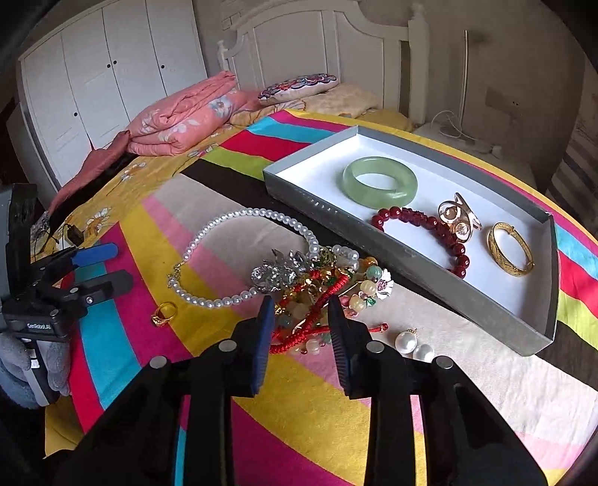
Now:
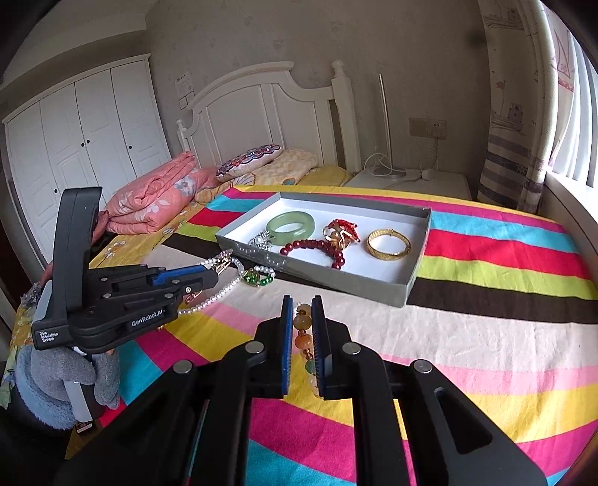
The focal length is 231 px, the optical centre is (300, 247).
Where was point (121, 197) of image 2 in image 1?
[145, 116]
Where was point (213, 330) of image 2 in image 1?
hidden
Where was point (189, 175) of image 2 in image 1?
[226, 95]
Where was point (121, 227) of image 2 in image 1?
[142, 148]
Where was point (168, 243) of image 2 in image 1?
[190, 173]
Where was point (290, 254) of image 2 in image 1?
[387, 230]
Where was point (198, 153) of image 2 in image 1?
[238, 75]
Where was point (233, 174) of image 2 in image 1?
[279, 98]
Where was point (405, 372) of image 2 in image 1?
on the gripper
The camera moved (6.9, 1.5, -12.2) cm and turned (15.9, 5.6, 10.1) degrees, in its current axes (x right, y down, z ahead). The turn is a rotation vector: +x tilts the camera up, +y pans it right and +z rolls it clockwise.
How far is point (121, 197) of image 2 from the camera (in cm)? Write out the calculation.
Same point in image 1: (145, 116)
Lens distortion: too large to triangulate
Estimated depth ≈ 100.3 cm
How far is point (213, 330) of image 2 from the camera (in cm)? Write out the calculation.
Same point in image 1: hidden, so can't triangulate
Estimated depth ≈ 23.1 cm
